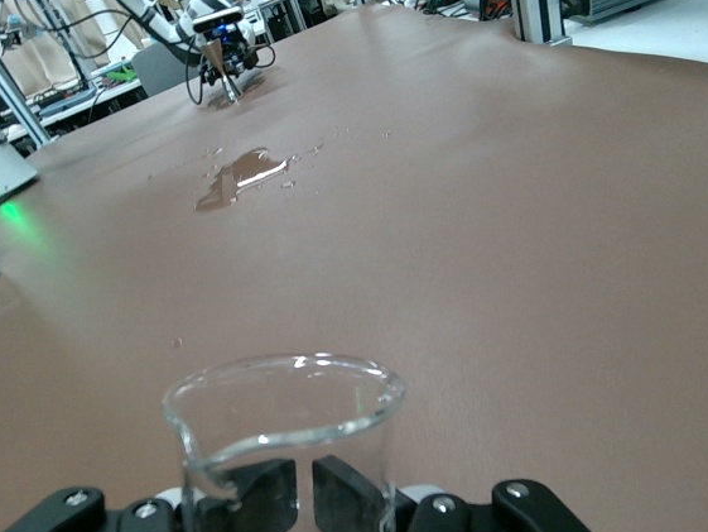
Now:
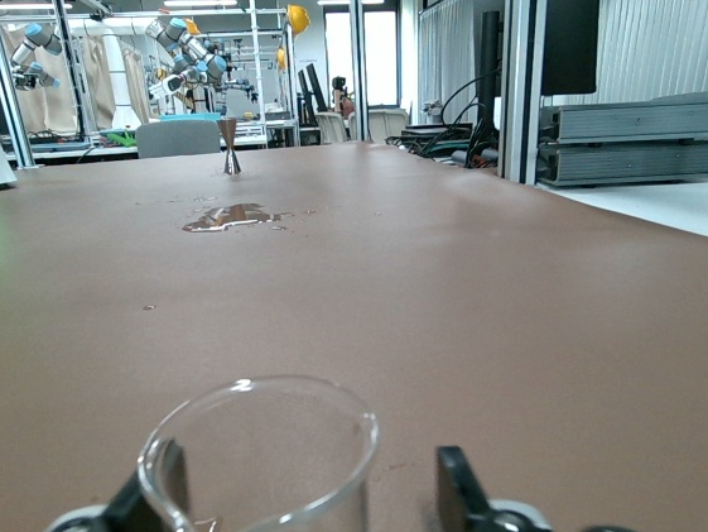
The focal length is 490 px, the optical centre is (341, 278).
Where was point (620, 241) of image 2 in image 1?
[669, 116]
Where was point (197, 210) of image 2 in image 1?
[207, 174]
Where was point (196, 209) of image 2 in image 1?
[205, 173]
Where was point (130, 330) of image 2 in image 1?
[167, 377]
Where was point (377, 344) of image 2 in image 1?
[401, 355]
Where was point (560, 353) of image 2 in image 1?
[597, 335]
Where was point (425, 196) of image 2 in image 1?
[438, 87]
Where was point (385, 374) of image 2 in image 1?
[411, 403]
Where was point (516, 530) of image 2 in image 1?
on the gripper
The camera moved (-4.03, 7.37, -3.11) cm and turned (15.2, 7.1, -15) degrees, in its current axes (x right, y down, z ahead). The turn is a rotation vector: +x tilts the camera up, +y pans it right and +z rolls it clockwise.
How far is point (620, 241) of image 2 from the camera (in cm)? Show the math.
In image 1: (669, 116)
Lens distortion: small
With the camera's turn undone = (669, 116) rotated by (-15.2, -7.1, 15) degrees = (592, 329)
Shift in y = 329 - 241 = 88 px
Pixels from centre = 329 - 278 = 51 px
Depth = (focal length * move down - pixels from centre * move ahead) / shift = (490 * 7.37 - 51 * (-3.11)) / 88 = (3611.3 - (-158.61)) / 88 = 3769.91 / 88 = 42.8 cm
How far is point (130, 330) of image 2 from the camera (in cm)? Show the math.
In image 1: (167, 377)
Lens distortion: small
With the camera's turn undone = (167, 377) rotated by (-15.2, -7.1, 15) degrees = (35, 466)
Shift in y = 466 - 330 = 136 px
Pixels from centre = 466 - 278 = 188 px
Depth = (focal length * move down - pixels from centre * move ahead) / shift = (490 * 7.37 - 188 * (-3.11)) / 136 = (3611.3 - (-584.68)) / 136 = 4195.98 / 136 = 30.9 cm
